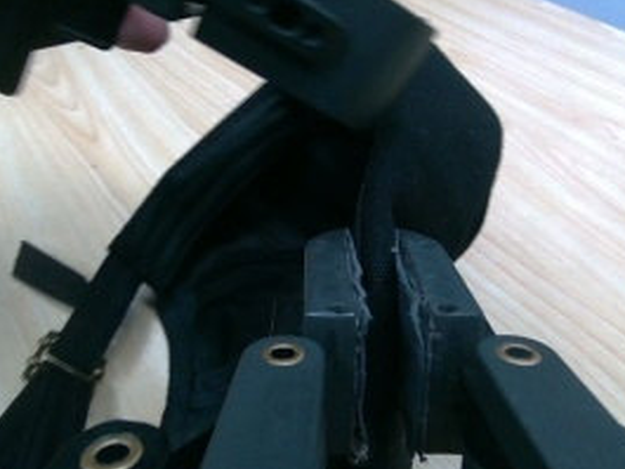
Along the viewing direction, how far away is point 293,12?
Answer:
~7.4cm.
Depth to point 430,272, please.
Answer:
~8.6cm.
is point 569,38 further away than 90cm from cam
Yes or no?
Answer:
No.
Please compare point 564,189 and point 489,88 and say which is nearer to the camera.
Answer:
Point 564,189.
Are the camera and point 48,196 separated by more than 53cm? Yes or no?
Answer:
No.
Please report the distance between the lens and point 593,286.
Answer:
~23.9cm.
